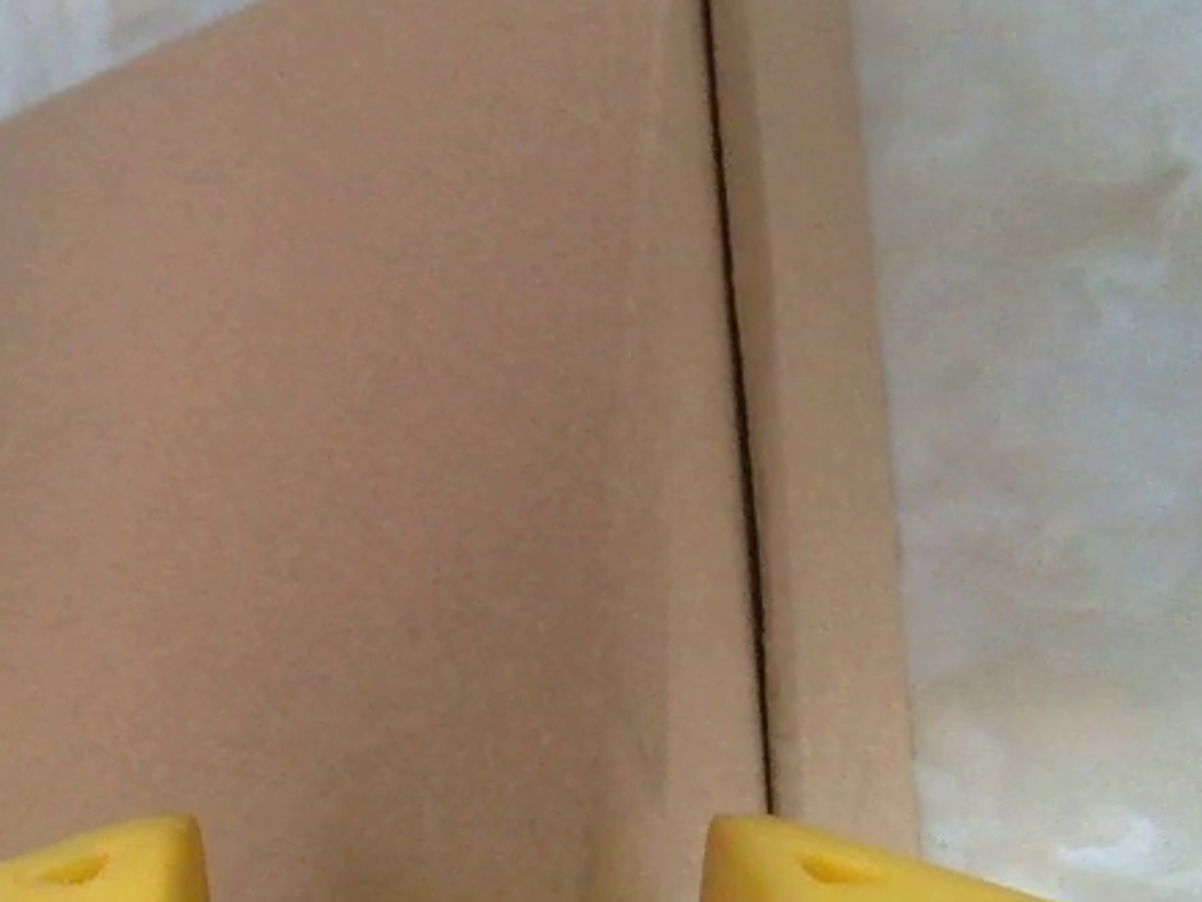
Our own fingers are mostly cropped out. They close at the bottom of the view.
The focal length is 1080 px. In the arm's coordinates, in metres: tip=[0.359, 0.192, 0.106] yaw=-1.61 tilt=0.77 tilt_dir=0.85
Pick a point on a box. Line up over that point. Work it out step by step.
Box: pixel (334, 507)
Going straight down, the gripper lands at: (468, 862)
Offset right in the picture ≈ -0.026 m
Offset up in the picture ≈ 0.030 m
Picture right, in the arm's axes = (cos(yaw), sin(yaw)) = (cos(-1.61), sin(-1.61)) = (-0.039, -0.999)
Picture up, in the arm's axes = (-sin(yaw), cos(yaw)) = (0.999, -0.039)
Move = offset right × picture right + offset up × picture up = -0.026 × (-0.039, -0.999) + 0.030 × (0.999, -0.039) = (0.031, 0.025) m
Target = tip + move = (0.359, 0.192) + (0.031, 0.025) = (0.390, 0.217) m
Distance to move = √(0.031² + 0.025²) = 0.040 m
Lined up already (within 0.02 m)? 0.040 ≥ 0.02, so no
